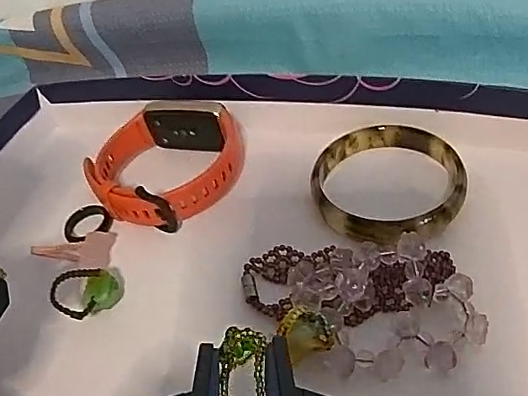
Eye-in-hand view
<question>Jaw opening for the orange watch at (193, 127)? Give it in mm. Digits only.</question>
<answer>67</answer>
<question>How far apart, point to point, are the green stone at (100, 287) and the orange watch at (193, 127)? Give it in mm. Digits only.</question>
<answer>87</answer>
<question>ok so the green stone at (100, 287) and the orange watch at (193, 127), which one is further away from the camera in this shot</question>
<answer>orange watch</answer>
